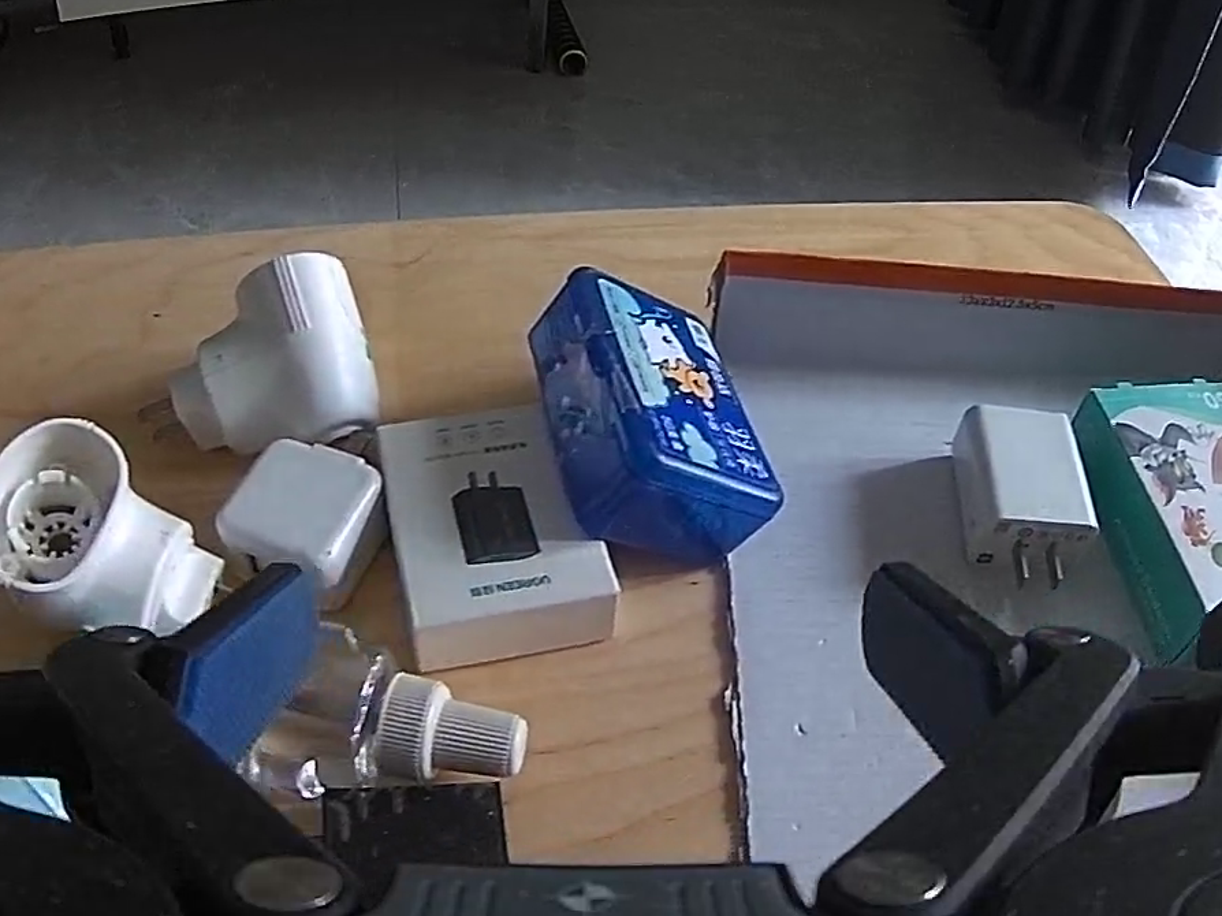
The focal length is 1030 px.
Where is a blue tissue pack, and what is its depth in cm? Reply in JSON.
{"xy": [655, 446], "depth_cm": 25.6}
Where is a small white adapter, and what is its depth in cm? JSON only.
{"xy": [1020, 470], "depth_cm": 28.4}
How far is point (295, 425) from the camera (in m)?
0.287
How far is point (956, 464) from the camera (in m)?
0.309
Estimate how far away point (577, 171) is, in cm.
109.0
